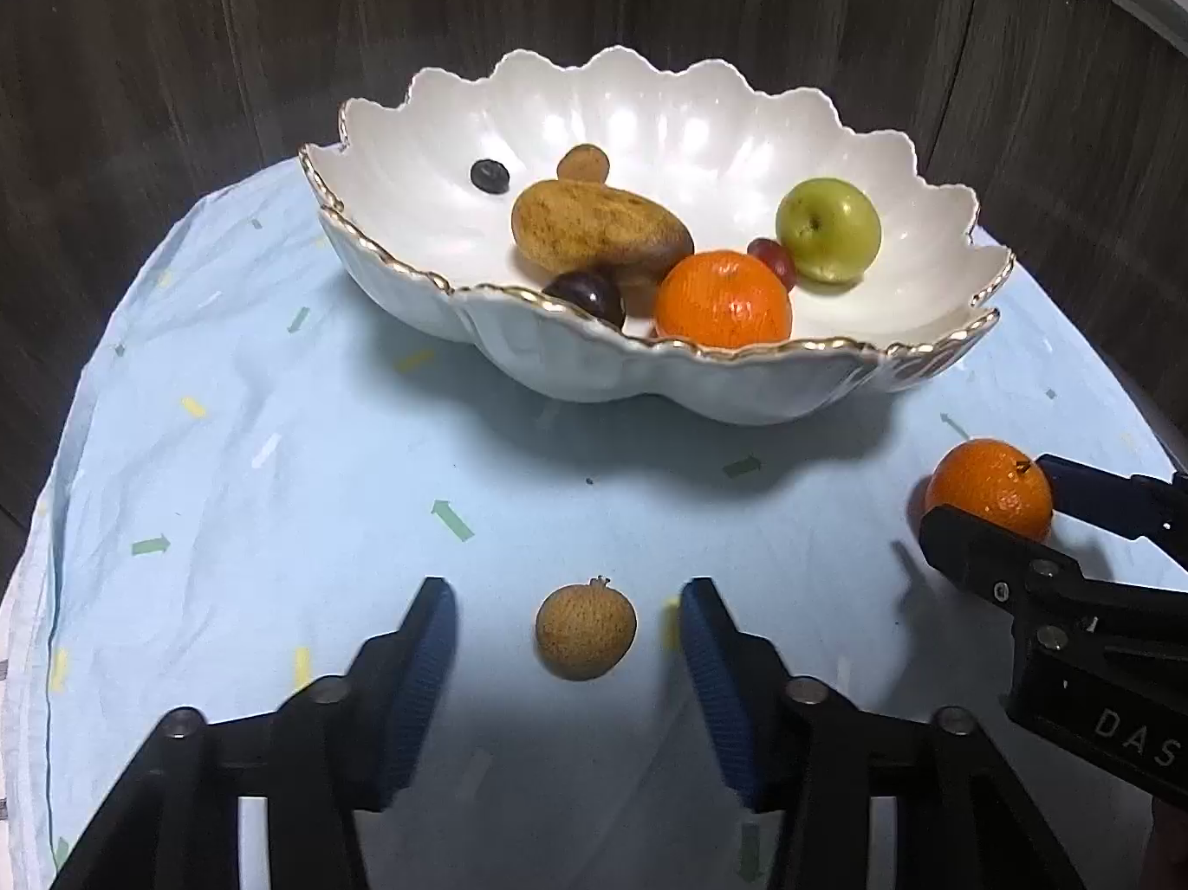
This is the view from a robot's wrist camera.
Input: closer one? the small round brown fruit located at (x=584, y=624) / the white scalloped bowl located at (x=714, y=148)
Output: The small round brown fruit.
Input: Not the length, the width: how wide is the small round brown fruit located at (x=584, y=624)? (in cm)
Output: Roughly 2.3 cm.
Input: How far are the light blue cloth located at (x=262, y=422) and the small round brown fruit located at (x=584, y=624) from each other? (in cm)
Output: Roughly 12.9 cm.
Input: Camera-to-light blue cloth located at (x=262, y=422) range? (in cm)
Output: Roughly 16.3 cm.
